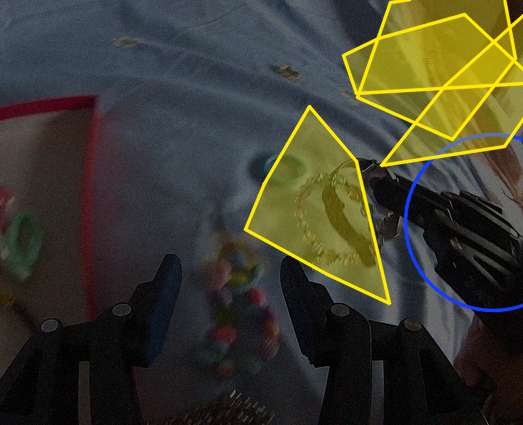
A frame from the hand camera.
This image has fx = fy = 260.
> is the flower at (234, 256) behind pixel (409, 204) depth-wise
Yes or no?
Yes
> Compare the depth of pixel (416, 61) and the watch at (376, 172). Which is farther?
Pixel (416, 61)
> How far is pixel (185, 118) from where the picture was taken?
20.9 cm
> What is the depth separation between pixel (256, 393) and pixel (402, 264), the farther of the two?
8.8 cm
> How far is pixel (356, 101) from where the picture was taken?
34.7 cm
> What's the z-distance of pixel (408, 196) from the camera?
13.4 cm
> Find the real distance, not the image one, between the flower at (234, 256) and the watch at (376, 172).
10.4 cm
